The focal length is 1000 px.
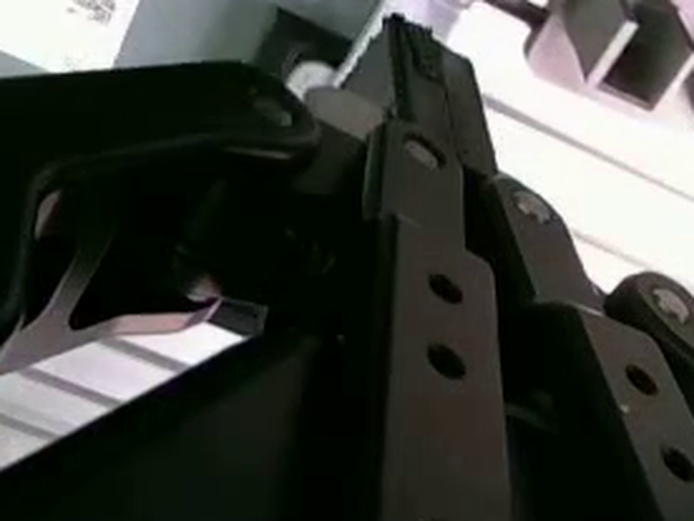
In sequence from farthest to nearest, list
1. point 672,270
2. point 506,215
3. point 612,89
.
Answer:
point 672,270, point 612,89, point 506,215

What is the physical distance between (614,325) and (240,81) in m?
0.051

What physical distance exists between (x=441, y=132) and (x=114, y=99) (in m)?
0.051

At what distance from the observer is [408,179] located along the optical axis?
11.7cm

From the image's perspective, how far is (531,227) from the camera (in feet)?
0.407

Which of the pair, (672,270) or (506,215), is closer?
(506,215)

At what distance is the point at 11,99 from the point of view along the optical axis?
9.6cm

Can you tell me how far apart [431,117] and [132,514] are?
8.5 centimetres

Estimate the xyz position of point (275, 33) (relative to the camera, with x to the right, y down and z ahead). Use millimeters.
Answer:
(-15, -47, 204)

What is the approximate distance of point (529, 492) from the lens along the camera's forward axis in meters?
0.090

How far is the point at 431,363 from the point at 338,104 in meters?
0.060

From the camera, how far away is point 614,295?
4.89 inches

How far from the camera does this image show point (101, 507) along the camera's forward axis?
2.72 inches

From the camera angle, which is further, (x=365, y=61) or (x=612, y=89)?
(x=612, y=89)

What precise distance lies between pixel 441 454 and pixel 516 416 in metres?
0.024

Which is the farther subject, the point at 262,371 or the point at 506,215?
the point at 506,215

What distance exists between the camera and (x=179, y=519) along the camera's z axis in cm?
7.2

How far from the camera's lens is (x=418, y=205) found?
11.3cm

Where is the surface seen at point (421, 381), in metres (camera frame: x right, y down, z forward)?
(0.006, 0.010, 0.084)

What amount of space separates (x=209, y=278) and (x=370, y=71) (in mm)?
57

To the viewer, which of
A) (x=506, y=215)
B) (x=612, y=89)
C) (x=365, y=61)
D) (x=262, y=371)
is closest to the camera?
(x=262, y=371)

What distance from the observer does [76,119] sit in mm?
98

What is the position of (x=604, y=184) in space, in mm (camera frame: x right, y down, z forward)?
(109, -32, 422)
